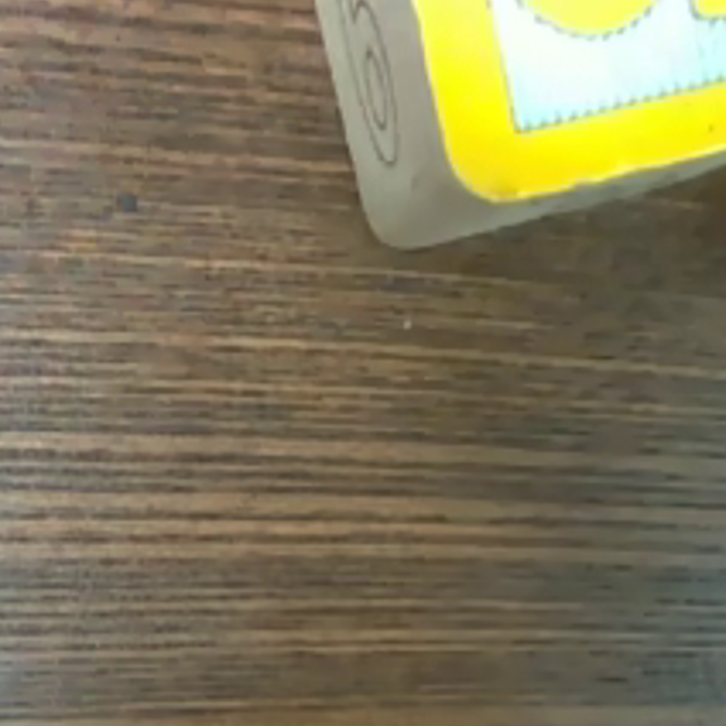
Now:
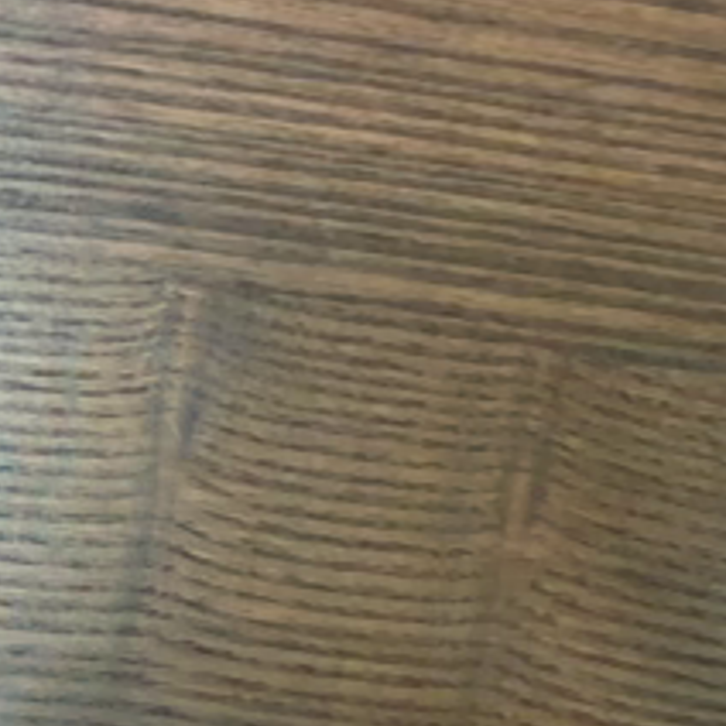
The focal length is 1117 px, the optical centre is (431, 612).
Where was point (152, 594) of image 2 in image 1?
out of view
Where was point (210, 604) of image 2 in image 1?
out of view
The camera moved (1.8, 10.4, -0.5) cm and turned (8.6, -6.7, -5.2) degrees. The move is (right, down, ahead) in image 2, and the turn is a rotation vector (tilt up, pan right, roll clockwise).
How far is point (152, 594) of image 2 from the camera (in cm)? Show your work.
Match in image 1: out of view, so can't triangulate
Depth ≈ 11.5 cm
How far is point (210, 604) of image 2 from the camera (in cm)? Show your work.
Match in image 1: out of view, so can't triangulate
Depth ≈ 11.6 cm
